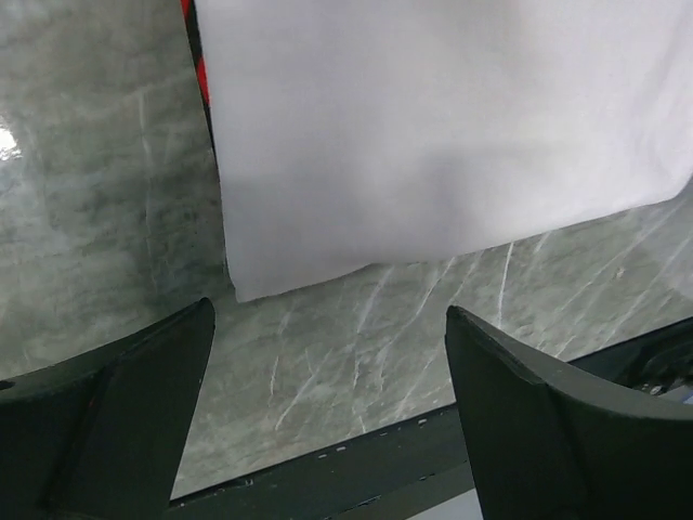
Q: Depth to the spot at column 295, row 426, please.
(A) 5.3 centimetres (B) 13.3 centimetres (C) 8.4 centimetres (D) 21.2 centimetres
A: D
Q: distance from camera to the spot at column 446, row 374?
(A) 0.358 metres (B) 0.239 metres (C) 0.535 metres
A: B
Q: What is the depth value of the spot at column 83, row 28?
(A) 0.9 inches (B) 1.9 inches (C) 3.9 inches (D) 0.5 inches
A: C
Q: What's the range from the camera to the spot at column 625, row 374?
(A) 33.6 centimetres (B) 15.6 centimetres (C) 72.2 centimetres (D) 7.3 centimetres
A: A
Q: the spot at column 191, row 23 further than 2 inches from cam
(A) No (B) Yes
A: B
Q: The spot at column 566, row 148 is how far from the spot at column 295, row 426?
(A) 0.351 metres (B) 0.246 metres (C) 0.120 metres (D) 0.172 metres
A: D
